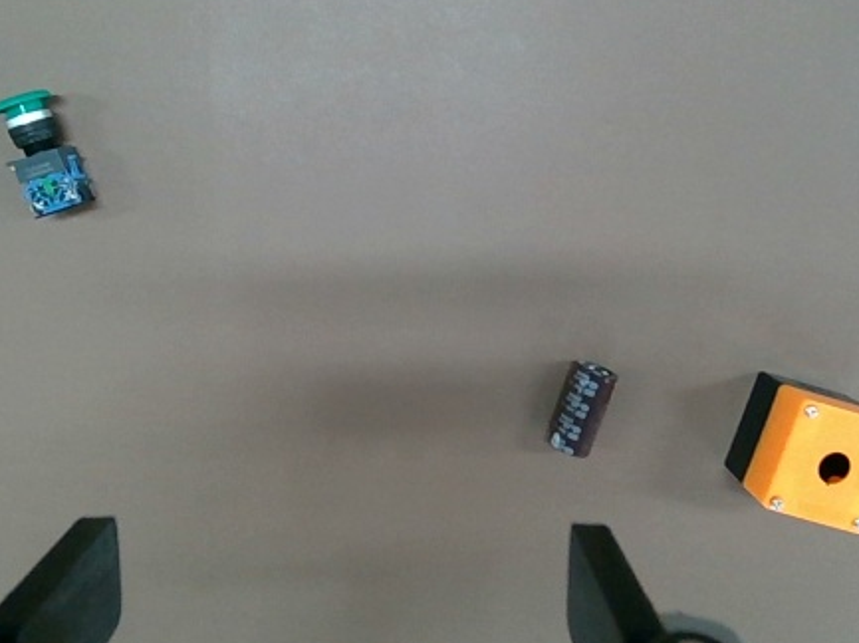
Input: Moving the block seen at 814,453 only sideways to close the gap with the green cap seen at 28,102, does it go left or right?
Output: left
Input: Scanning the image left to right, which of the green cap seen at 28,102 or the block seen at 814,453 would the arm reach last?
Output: the block
